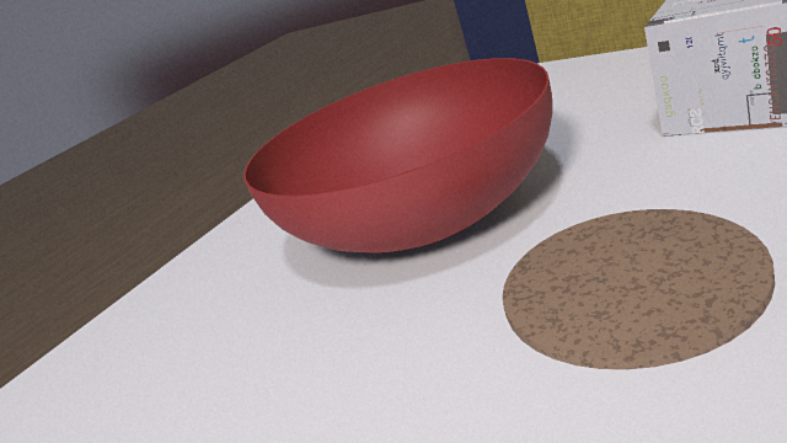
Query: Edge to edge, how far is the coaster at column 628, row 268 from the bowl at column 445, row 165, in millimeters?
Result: 25 millimetres
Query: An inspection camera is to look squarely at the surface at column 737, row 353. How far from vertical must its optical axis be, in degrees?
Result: 0 deg
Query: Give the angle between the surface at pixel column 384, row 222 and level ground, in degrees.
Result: 69 deg
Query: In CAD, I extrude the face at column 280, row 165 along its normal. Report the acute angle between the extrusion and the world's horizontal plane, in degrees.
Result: 14 deg
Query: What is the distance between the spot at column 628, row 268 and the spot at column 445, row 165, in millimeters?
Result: 76 millimetres
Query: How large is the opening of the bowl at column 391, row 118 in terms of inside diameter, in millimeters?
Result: 147 millimetres
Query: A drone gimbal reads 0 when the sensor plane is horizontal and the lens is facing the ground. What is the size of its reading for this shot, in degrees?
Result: 66 deg
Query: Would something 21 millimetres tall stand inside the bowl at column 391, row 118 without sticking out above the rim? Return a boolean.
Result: true
